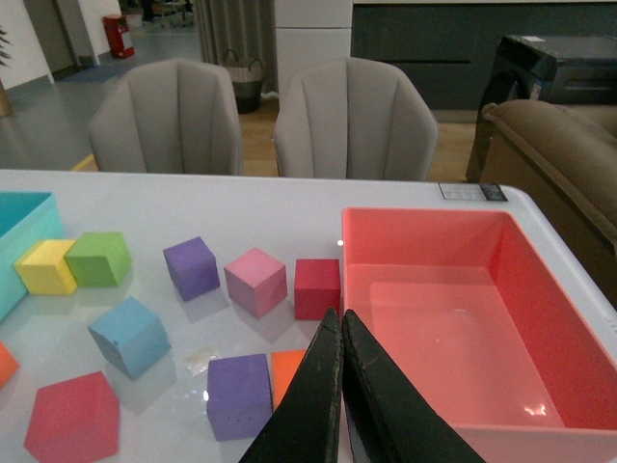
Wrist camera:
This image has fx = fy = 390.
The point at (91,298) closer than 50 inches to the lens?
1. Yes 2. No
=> 1
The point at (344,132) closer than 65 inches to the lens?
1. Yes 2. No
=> 1
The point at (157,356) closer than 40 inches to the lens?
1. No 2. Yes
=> 2
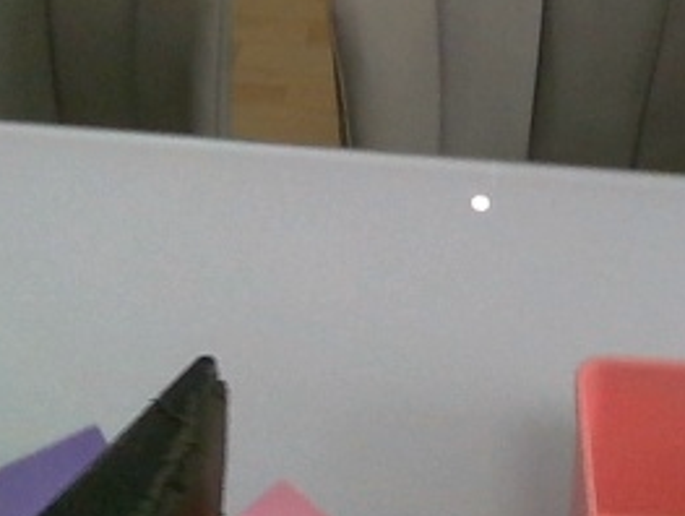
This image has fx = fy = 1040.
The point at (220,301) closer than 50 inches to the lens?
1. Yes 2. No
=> 1
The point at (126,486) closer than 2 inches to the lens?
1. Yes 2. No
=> 2
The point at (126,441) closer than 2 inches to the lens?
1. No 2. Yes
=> 1
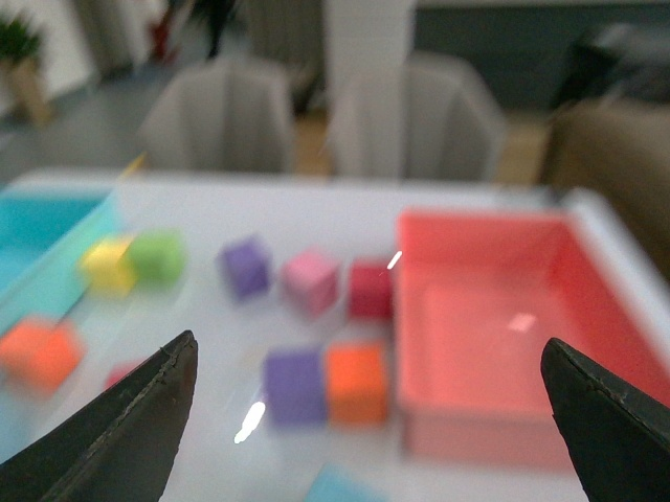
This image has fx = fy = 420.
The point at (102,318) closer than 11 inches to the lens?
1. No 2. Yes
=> 1
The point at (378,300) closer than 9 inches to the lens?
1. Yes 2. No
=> 2
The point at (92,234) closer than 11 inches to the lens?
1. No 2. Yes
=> 1
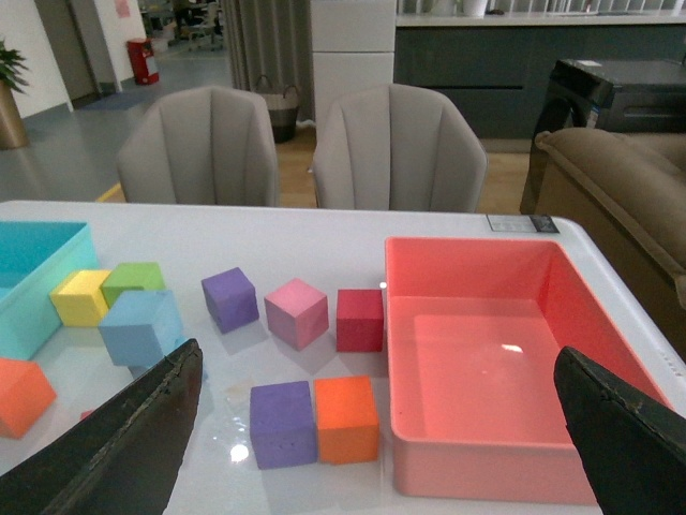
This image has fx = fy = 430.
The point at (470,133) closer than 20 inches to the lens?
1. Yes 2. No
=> 2
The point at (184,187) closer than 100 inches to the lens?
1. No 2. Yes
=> 2
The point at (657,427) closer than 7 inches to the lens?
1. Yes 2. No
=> 1
